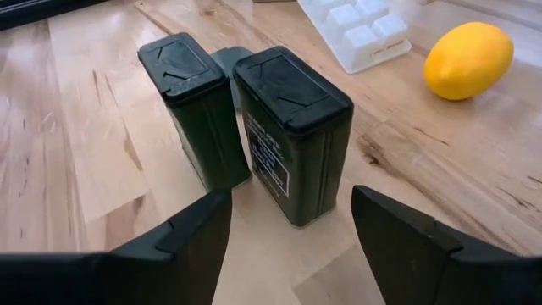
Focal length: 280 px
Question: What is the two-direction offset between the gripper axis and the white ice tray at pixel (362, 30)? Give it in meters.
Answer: right by 0.070 m, then up by 0.071 m

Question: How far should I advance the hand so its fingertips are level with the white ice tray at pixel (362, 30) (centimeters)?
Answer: 16.7 cm

